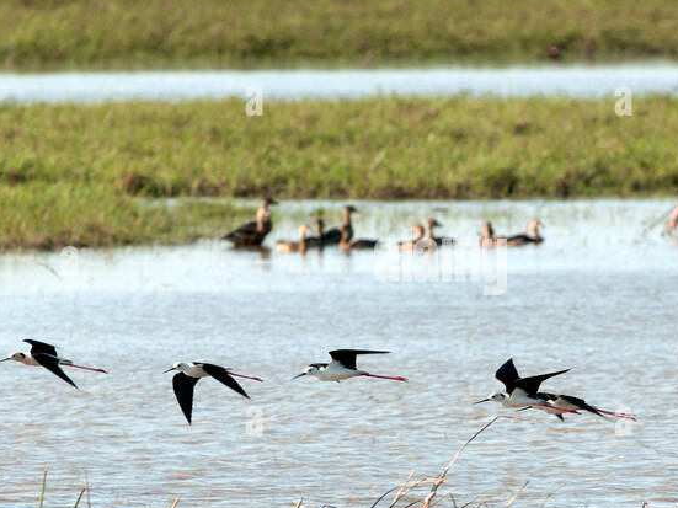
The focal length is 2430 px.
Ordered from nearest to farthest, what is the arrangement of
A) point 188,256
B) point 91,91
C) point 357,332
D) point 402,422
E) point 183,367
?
1. point 183,367
2. point 402,422
3. point 357,332
4. point 188,256
5. point 91,91

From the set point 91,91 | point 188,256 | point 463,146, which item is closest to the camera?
point 188,256

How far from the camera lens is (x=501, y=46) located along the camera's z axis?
3274 centimetres

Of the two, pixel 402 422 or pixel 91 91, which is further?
pixel 91 91

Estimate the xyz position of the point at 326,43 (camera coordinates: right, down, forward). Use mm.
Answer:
(-163, -2828, 32812)

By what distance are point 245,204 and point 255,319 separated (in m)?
5.34

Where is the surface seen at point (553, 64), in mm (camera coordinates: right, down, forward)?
(2827, -2502, 32084)

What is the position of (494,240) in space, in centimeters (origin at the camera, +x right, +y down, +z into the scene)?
(123, -11, 1933)

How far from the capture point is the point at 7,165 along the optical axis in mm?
21985

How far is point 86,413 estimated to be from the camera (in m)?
13.7

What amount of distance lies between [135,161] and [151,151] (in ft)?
2.06

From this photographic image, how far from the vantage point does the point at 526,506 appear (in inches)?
453

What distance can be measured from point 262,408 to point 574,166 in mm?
9778

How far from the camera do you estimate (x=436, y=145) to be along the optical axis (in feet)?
77.5

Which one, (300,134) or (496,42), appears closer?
(300,134)

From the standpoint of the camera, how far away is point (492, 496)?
38.4ft

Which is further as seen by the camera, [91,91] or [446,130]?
[91,91]

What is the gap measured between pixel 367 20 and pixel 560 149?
408 inches

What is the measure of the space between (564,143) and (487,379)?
9458 millimetres

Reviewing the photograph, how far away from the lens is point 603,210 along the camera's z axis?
2175cm

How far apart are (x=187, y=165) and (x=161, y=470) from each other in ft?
35.1

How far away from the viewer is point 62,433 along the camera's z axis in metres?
13.2

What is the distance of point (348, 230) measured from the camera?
63.8ft
